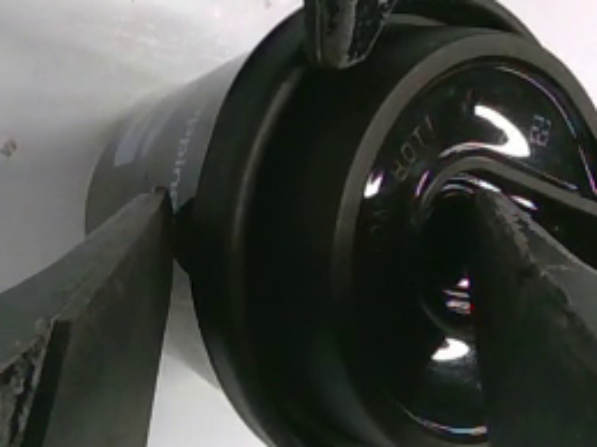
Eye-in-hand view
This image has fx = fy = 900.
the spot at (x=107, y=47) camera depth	22.1 centimetres
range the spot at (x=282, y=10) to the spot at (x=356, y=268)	13.3 centimetres
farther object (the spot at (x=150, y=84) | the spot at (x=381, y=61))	the spot at (x=150, y=84)
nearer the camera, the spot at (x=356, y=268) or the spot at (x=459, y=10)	the spot at (x=356, y=268)
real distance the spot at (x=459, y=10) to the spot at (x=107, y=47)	10.1 centimetres
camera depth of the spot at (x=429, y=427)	14.0 centimetres
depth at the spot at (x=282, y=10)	24.6 centimetres
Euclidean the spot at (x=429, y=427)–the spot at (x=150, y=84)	12.3 centimetres
